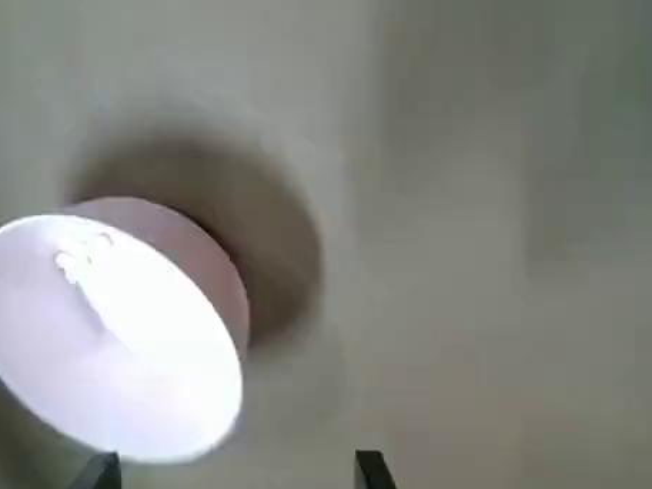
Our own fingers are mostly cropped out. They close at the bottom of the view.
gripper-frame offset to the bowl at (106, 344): Left by 6.9 centimeters, up by 1.0 centimeters, forward by 10.5 centimeters
